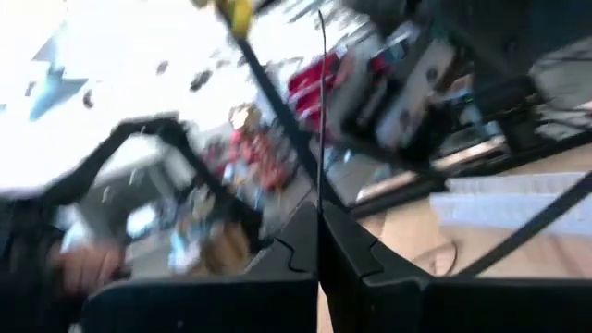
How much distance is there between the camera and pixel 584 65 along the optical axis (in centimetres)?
291.6

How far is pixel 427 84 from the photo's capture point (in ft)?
0.410

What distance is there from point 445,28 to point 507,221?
347 mm

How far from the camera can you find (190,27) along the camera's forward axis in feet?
11.065

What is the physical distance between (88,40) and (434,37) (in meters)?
3.581

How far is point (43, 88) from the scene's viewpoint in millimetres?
2819

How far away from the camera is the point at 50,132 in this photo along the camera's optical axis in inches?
118.09

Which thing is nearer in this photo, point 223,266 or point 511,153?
point 511,153

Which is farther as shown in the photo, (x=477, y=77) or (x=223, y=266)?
(x=223, y=266)

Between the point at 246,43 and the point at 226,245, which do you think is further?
the point at 226,245

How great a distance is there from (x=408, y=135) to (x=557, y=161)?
46.7cm

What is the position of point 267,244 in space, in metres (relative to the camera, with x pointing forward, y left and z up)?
(0.753, 0.065, -0.199)

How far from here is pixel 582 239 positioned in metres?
0.298

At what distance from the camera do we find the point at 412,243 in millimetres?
448

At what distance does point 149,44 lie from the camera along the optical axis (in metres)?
3.205

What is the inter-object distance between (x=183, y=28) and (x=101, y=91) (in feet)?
3.686

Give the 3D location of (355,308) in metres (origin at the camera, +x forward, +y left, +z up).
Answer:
(0.067, -0.014, -0.032)

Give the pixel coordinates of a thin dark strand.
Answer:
[323, 111]
